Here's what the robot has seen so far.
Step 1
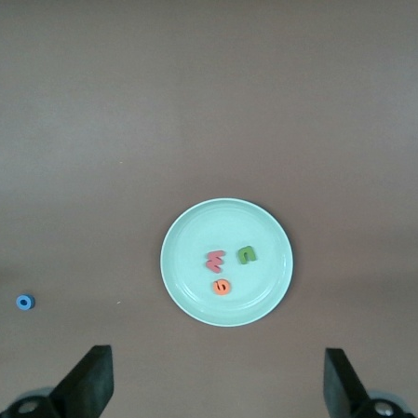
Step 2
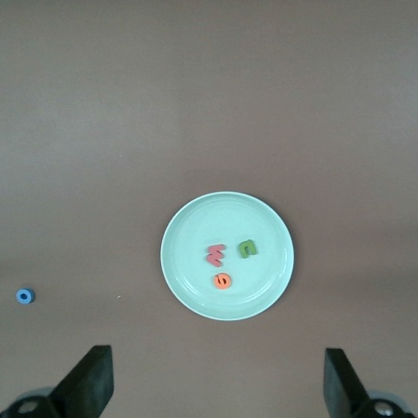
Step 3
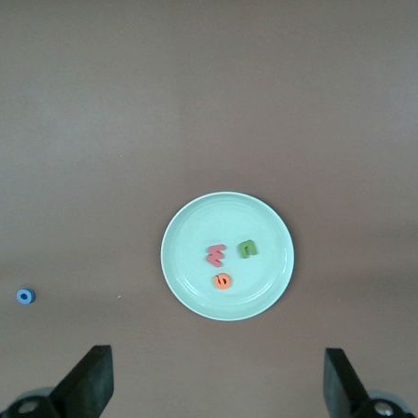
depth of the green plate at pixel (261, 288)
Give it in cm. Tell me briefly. 55.7 centimeters from the camera.
